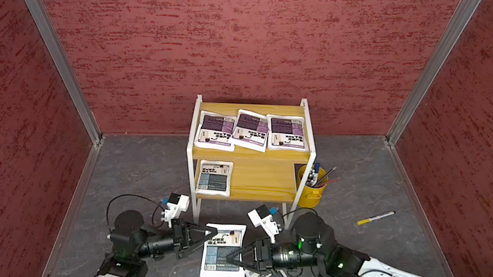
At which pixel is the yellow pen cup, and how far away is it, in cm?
(316, 178), 98.7 cm
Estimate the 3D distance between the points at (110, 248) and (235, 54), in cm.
71.7
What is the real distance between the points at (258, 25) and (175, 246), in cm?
67.1
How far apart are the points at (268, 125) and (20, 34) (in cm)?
70.5
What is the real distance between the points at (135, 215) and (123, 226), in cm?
3.0
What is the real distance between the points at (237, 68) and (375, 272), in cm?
74.1
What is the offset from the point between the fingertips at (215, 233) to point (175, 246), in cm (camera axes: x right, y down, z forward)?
-8.0, 1.2, -7.3
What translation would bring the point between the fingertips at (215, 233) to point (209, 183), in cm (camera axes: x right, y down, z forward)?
-2.6, -10.6, 14.9
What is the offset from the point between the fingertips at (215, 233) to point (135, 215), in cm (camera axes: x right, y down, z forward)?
-16.1, -5.5, -9.0
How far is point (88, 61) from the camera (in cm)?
101.6
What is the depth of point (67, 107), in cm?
106.9
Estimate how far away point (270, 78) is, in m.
1.065
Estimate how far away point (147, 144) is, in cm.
120.9
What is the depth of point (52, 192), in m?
0.991
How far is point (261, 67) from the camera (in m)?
1.031
